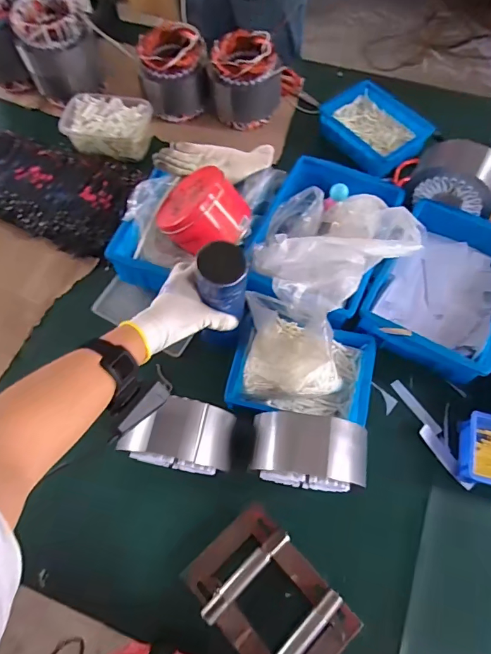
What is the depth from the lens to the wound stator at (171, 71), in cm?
89.6
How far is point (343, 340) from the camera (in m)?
0.553
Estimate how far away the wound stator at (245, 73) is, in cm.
88.9
